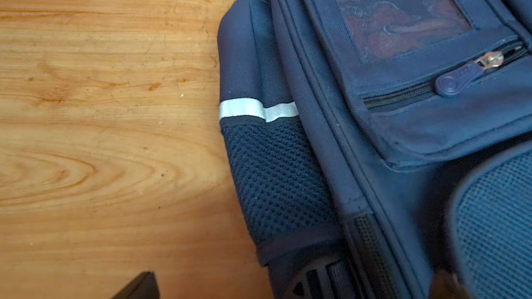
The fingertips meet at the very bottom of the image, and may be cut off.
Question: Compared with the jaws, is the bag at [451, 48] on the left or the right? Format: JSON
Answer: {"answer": "right"}

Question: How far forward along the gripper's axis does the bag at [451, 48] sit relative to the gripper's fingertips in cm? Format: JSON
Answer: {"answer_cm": 10.0}

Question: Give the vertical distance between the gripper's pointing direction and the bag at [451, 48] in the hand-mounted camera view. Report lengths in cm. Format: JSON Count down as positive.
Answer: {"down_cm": -5.4}

